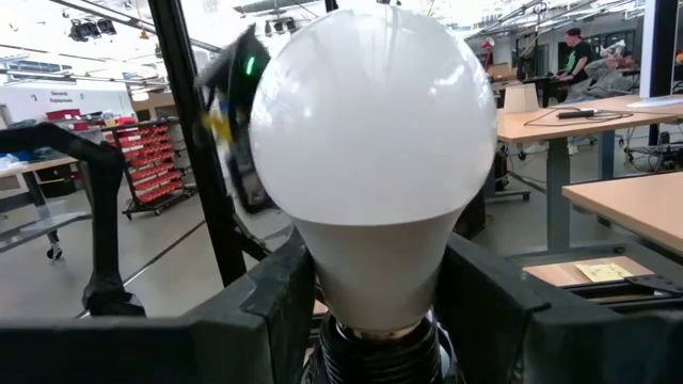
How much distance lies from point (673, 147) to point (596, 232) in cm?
160.8

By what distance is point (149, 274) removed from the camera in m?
2.606

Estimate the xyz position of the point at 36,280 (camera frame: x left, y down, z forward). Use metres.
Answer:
(2.399, 0.728, 2.701)

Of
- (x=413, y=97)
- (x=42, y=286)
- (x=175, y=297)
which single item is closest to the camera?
(x=413, y=97)

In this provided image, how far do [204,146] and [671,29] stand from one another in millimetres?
2864

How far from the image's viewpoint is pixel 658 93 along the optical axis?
2.191 meters

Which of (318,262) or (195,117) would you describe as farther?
(195,117)

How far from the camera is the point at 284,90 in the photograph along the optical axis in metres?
0.073

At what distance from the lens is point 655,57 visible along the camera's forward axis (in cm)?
214.7

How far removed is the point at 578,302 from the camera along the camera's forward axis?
6.2cm

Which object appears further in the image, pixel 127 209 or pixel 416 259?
pixel 127 209

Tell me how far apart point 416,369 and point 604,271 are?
755mm

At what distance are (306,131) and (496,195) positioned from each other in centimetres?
319.1

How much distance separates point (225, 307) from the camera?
0.199 ft

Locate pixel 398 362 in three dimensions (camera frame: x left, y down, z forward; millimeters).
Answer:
(-16, 46, 92)

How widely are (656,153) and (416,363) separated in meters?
3.990

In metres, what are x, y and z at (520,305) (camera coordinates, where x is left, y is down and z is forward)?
(-0.033, 0.021, 0.062)

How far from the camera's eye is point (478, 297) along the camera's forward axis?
76mm

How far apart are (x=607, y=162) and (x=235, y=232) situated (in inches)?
126.72

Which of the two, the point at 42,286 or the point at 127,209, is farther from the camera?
the point at 127,209

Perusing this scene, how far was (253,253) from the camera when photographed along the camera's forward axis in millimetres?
564

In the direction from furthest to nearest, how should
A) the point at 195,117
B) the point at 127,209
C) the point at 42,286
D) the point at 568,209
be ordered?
the point at 127,209 > the point at 42,286 > the point at 568,209 > the point at 195,117

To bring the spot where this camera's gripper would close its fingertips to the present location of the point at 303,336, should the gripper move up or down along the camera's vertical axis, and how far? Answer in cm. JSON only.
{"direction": "down", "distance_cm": 2.0}

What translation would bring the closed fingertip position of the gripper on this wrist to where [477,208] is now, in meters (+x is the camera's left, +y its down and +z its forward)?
(-0.981, 0.128, 2.375)

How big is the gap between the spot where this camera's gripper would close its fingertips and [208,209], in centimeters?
47.6

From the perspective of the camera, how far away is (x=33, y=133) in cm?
51.4

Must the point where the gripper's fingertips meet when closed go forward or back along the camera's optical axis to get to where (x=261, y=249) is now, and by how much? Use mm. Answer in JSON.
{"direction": "forward", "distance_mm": 458}
